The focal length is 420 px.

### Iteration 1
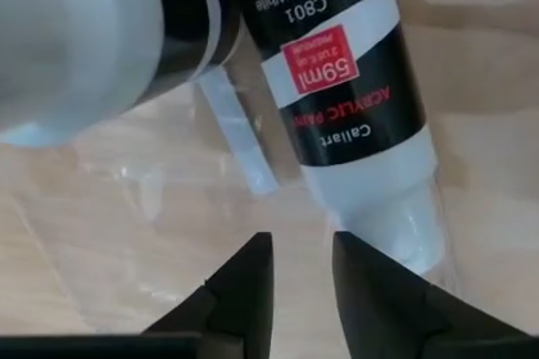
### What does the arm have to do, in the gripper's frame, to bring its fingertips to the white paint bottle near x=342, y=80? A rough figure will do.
1 cm to the right, 4 cm up, 1 cm back


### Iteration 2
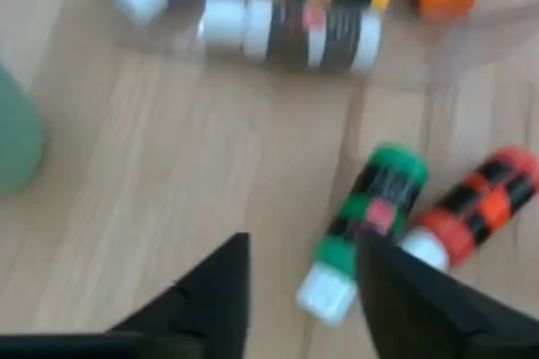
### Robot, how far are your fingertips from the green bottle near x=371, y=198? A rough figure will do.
~12 cm

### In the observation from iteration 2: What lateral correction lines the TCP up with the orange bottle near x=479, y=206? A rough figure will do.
11 cm to the right

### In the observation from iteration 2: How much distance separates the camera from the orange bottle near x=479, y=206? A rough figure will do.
~22 cm

